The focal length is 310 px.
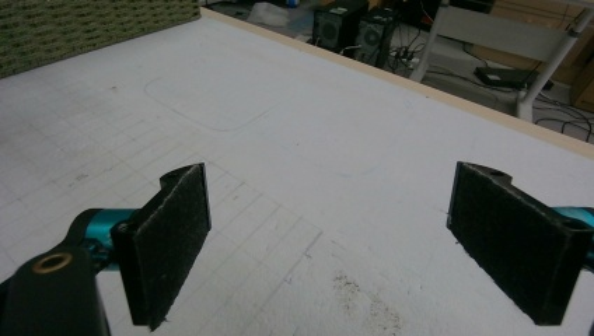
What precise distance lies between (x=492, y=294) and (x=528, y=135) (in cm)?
24.4

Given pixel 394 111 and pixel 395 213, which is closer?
pixel 395 213

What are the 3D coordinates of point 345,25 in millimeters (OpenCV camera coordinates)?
(255, -743, 1593)

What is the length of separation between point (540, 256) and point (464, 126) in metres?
0.32

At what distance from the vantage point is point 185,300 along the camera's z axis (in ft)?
0.60

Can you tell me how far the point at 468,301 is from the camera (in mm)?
197

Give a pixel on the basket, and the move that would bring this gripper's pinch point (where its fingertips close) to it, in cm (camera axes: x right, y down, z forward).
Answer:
(86,28), offset (-28.3, -18.7, 28.0)

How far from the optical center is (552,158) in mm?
318

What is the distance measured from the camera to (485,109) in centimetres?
40.5

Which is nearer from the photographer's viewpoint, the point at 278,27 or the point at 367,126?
the point at 367,126

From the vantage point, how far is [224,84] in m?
0.37

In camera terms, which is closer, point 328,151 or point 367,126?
point 328,151

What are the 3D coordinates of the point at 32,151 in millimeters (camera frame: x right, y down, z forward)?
(-230, -14, 263)

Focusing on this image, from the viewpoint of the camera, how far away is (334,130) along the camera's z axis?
0.32 meters

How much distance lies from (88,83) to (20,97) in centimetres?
6.4

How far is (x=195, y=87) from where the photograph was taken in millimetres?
363

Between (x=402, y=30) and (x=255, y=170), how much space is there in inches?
102.97

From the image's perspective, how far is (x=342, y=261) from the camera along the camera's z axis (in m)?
0.21
